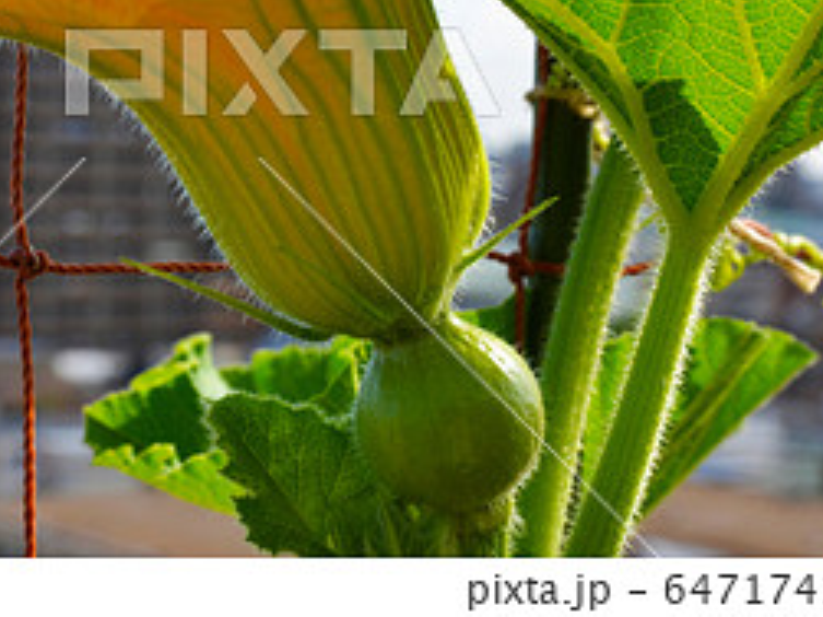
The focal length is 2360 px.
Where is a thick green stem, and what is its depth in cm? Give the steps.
Location: (578, 346)
Edges: (536, 553), (621, 146)
Span in pixels = √((621 − 536)² + (553 − 146)²) = 416 px
Actual span ≈ 8.1 cm
Depth = focal length × actual span / span in pixels = 2360 × 8.1 / 416 = 46.0 cm
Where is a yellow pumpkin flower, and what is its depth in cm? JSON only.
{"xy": [247, 44], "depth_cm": 43.4}
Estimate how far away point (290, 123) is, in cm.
43.8
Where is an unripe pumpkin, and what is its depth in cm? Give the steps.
Location: (450, 418)
Edges: (388, 342), (509, 490)
Span in pixels = √((509 − 388)² + (490 − 342)²) = 191 px
Actual span ≈ 3.4 cm
Depth = focal length × actual span / span in pixels = 2360 × 3.4 / 191 = 42.0 cm
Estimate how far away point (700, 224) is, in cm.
44.3
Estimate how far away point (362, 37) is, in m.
0.43
